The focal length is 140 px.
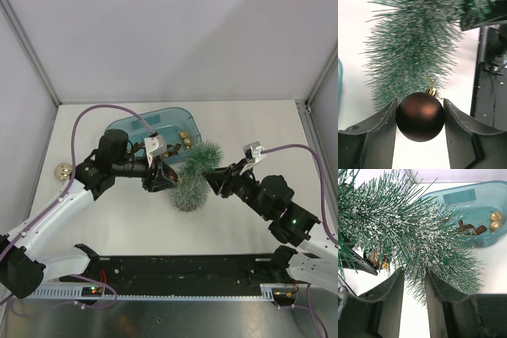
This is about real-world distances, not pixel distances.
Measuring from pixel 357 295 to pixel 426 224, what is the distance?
0.539 meters

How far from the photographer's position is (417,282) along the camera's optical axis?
17.9cm

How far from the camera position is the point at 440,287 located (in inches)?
3.53

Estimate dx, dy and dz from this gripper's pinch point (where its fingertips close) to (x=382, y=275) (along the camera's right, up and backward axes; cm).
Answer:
(-15.3, -7.1, -40.7)

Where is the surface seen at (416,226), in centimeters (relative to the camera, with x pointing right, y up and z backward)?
(-0.5, 2.4, -12.2)

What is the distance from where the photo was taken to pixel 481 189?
0.500 m

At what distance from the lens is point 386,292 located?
0.261 feet

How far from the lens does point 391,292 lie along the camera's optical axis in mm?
80

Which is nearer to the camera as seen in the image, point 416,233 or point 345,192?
point 345,192

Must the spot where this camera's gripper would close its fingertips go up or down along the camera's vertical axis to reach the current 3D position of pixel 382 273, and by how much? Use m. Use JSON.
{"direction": "down", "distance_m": 0.064}

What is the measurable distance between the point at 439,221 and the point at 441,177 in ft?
2.404

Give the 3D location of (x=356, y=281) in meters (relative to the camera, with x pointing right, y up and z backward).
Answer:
(-0.293, -0.127, -0.596)

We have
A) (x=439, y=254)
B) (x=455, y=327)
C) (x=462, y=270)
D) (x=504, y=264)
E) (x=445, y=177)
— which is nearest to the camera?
(x=455, y=327)

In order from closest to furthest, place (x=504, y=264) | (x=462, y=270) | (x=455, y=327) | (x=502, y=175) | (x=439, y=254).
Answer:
1. (x=455, y=327)
2. (x=439, y=254)
3. (x=462, y=270)
4. (x=504, y=264)
5. (x=502, y=175)

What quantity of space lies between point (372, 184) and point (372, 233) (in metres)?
0.036

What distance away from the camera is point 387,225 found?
10.6cm

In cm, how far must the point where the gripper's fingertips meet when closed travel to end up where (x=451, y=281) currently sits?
5.3

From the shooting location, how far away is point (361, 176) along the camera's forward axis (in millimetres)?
678

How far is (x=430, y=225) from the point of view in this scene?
13.3 centimetres

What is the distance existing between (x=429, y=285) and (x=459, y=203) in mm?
551

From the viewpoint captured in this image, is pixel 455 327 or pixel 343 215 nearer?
pixel 455 327

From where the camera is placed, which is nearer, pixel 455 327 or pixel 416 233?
pixel 455 327

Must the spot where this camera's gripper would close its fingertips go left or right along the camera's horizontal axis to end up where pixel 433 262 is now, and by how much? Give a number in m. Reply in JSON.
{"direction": "right", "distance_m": 0.022}

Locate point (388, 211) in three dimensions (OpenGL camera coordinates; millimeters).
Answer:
(-26, 32, -104)

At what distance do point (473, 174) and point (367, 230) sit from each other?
701 mm

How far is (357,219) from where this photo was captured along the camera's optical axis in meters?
0.095

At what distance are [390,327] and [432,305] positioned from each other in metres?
0.027
